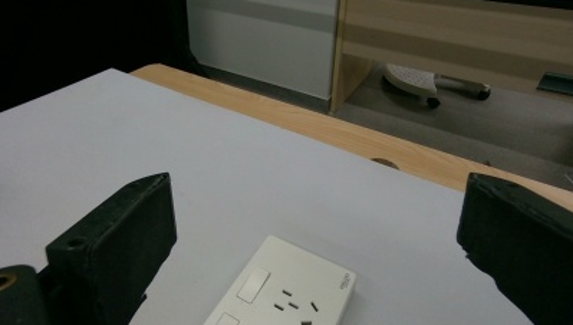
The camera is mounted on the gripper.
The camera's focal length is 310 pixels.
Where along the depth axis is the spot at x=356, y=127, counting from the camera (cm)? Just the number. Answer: 49.7
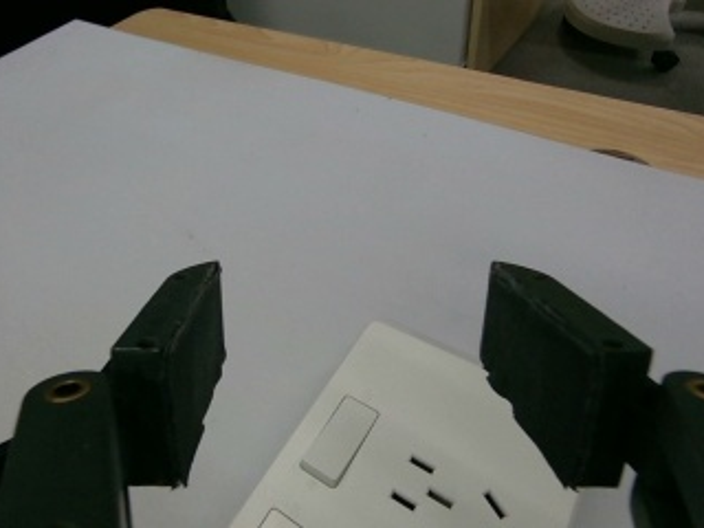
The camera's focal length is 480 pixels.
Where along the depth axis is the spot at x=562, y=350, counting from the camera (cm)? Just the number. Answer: 7.8
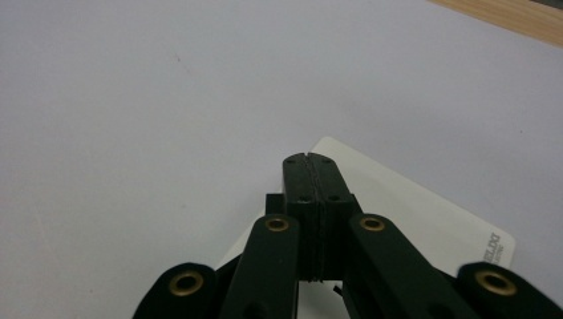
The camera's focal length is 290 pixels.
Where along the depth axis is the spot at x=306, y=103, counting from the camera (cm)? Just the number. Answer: 17.6
